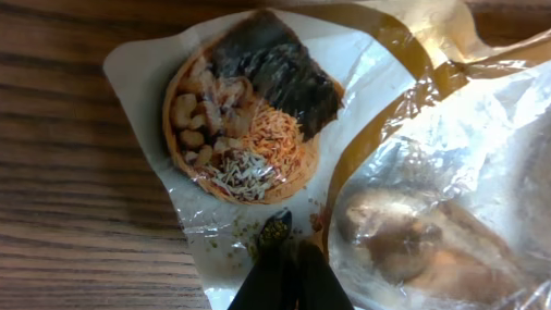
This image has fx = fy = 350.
* **the point at 34,79 or the point at 486,217 farther away:** point at 486,217
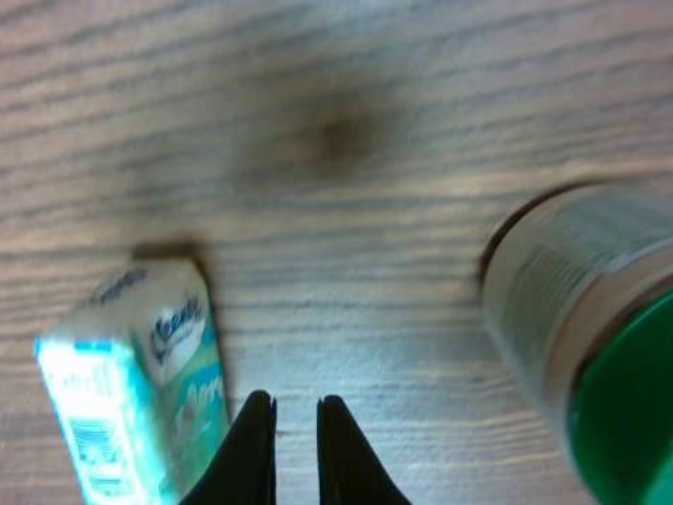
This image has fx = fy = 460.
* **the point at 379,296 or the point at 649,441 farther away:** point at 379,296
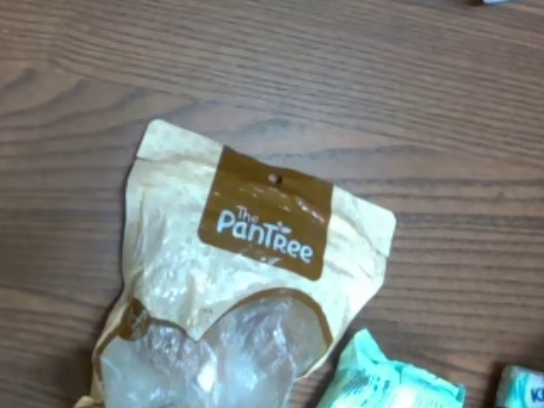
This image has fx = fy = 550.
* **the point at 473,107 or the point at 203,317 farther away:** point at 473,107
